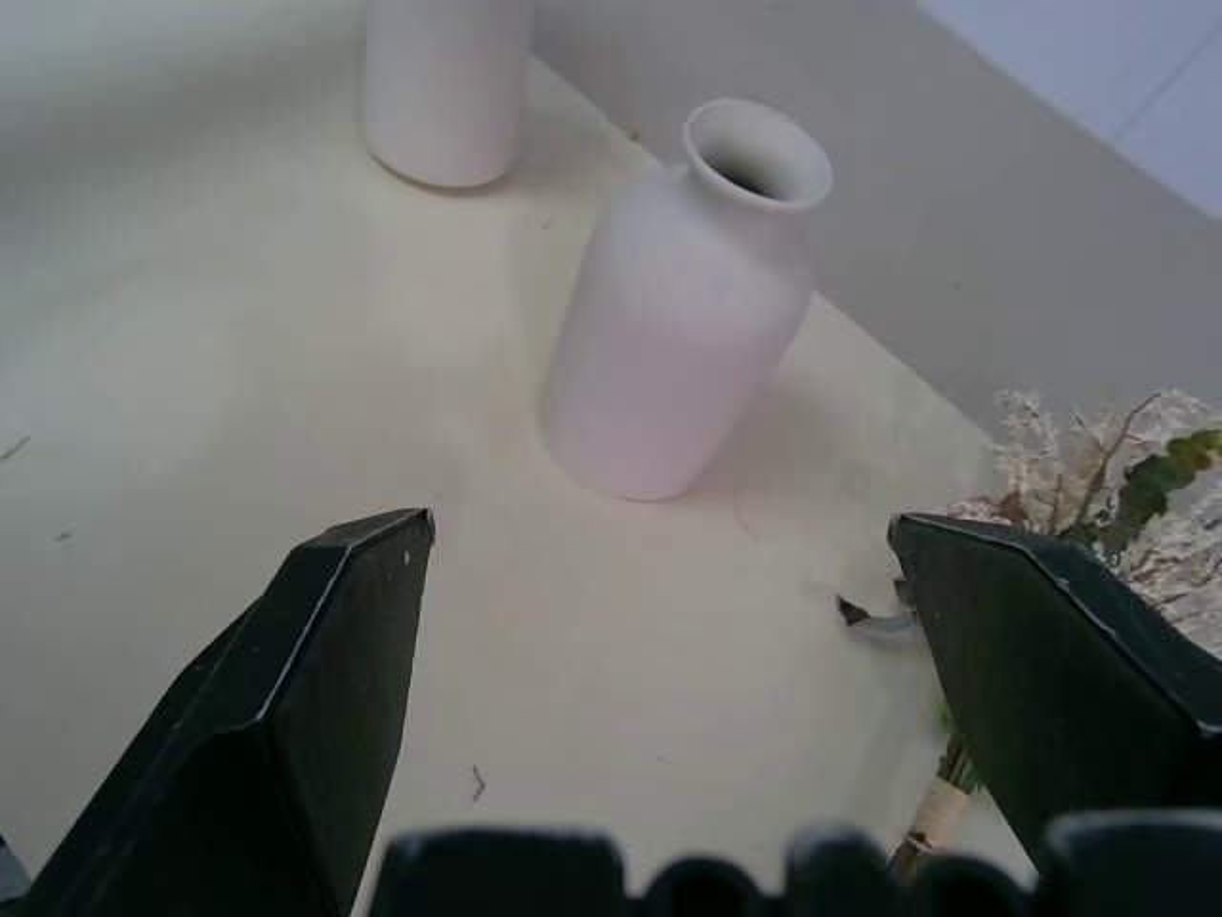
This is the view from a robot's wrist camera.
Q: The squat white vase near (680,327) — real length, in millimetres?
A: 154 millimeters.
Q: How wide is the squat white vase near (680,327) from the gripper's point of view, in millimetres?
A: 74 millimeters.
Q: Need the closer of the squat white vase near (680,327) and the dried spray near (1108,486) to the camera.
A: The squat white vase.
